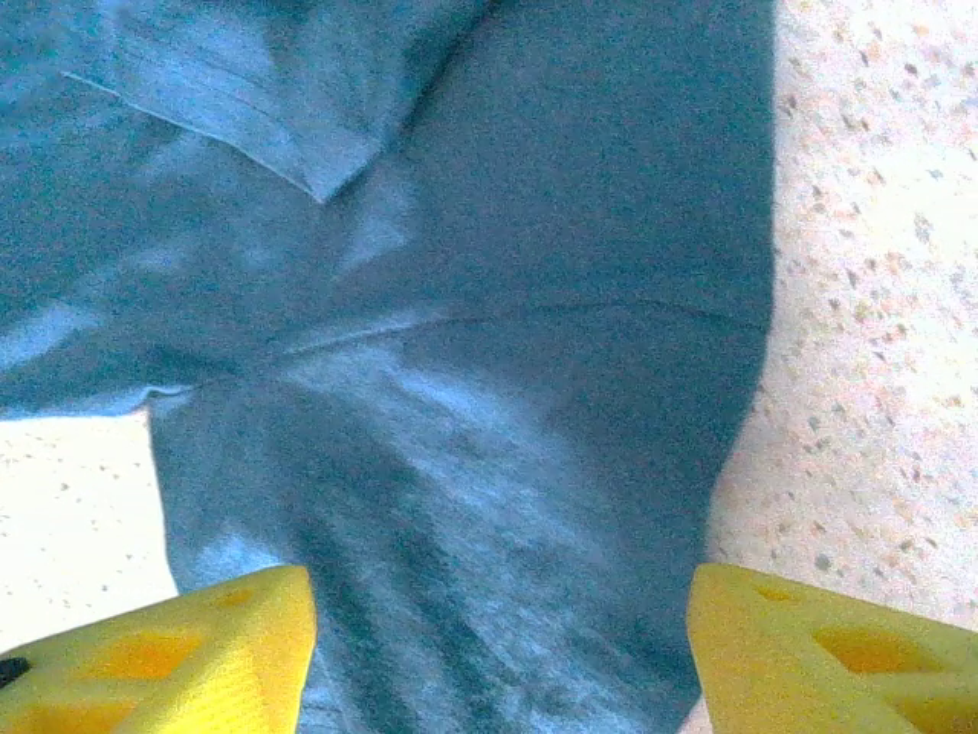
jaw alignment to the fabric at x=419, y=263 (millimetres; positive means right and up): -22, 25
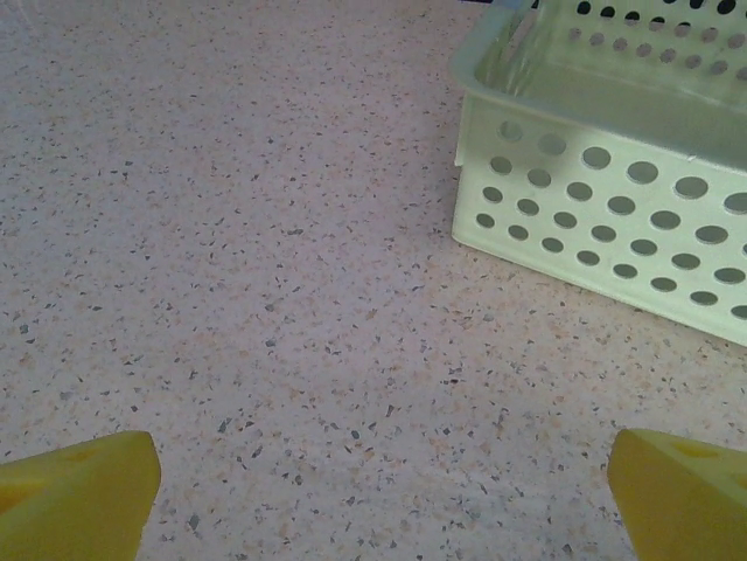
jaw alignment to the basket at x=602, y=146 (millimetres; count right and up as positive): 73, 47
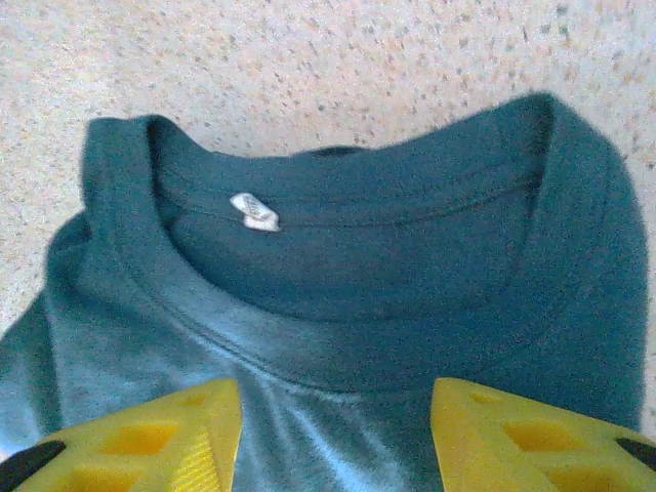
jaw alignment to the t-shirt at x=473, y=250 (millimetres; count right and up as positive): 43, 18
